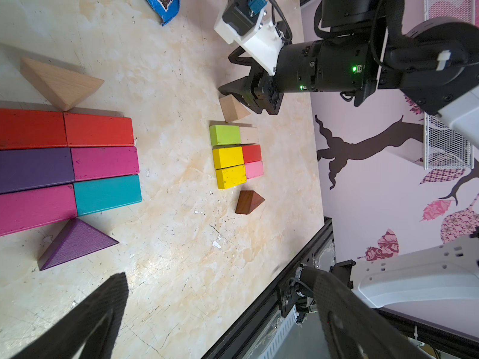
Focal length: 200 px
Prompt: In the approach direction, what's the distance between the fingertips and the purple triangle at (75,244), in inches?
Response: 2.4 in.

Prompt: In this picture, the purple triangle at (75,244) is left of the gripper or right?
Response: Left.

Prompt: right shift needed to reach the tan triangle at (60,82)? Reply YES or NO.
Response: NO.

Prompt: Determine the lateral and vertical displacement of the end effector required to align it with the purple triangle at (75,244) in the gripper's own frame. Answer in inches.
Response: 4.6 in left and 1.4 in down.

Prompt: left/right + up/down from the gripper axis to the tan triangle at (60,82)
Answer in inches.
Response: 5.1 in left and 3.0 in up.

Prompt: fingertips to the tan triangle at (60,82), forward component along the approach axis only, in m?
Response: 0.114 m.

